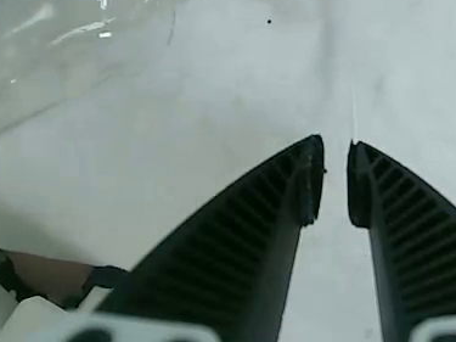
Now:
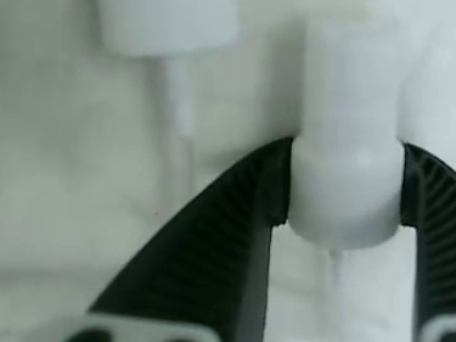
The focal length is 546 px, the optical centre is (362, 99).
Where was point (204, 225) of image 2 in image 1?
on the gripper
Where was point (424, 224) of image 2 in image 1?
on the gripper
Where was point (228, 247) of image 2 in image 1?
on the gripper
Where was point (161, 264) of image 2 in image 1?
on the gripper
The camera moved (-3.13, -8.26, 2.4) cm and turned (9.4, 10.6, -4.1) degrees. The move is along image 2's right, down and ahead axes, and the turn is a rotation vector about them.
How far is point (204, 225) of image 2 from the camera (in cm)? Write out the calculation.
Match in image 1: it moves with the camera, so can't triangulate
Depth ~ 10.3 cm
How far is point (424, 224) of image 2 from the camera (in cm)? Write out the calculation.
Match in image 1: it moves with the camera, so can't triangulate
Depth ~ 10.6 cm
